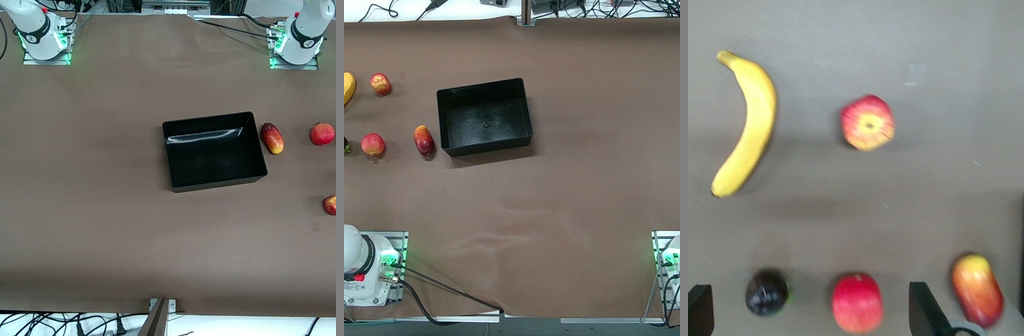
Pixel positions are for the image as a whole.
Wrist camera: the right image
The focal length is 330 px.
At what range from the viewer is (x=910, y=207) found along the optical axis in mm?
498

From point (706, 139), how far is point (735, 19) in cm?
16.0

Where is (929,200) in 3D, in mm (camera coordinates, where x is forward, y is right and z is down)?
(499, 108, 48)

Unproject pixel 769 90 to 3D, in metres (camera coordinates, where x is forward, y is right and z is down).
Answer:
(0.412, -0.109, -0.097)

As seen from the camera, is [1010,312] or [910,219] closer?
[910,219]

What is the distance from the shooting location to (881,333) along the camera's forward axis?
54.5 centimetres

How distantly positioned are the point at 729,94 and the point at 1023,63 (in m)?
0.40

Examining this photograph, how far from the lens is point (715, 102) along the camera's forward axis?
1.409 ft

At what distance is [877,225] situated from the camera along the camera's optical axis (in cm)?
49.8

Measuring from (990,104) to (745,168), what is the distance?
0.34m

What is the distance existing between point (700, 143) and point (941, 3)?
36.9cm

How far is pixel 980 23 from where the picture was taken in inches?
17.56

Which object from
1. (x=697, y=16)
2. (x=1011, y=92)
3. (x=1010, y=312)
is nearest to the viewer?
(x=697, y=16)

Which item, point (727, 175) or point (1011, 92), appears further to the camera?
point (1011, 92)

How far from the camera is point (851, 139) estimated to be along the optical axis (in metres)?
0.41

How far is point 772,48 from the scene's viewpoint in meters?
0.42

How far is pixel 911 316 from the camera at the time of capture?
14.7 centimetres
